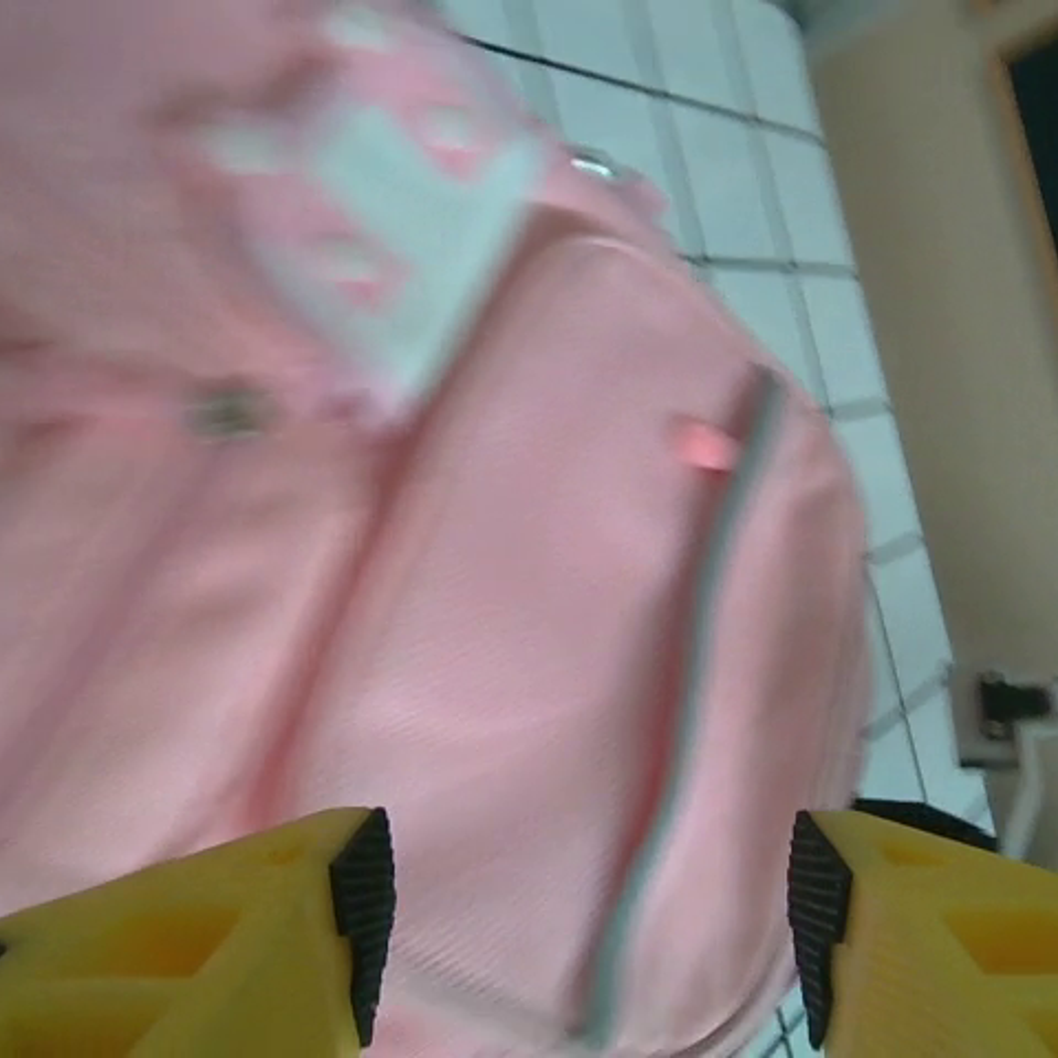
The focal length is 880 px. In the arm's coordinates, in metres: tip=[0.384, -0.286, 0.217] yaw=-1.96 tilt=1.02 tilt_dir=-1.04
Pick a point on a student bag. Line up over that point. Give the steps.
Student bag: at (538, 549)
Going straight down, the gripper lands at: (215, 823)
Gap right in the image ≈ 0.077 m
Gap up in the image ≈ 0.068 m
Image right, in the arm's axes = (cos(yaw), sin(yaw)) = (cos(-1.96), sin(-1.96)) = (-0.379, -0.925)
Image up, in the arm's axes = (-sin(yaw), cos(yaw)) = (0.925, -0.379)
Move = gap right × image right + gap up × image up = 0.077 × (-0.379, -0.925) + 0.068 × (0.925, -0.379) = (0.034, -0.097) m
New position = tip + move = (0.384, -0.286) + (0.034, -0.097) = (0.418, -0.383) m
Distance to move = √(0.034² + (-0.097)²) = 0.103 m
Already lined up (within 0.02 m)? 0.103 ≥ 0.02, so no
